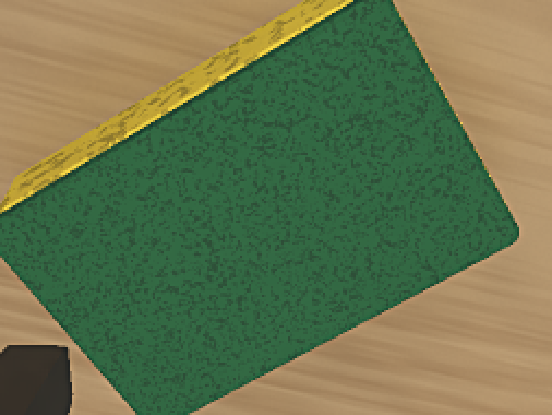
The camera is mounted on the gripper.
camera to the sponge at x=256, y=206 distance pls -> about 20.6 centimetres
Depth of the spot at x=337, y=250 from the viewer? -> about 21.1 centimetres
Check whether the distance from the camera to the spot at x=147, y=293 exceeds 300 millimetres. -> no
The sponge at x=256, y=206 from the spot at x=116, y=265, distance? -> about 3.4 centimetres
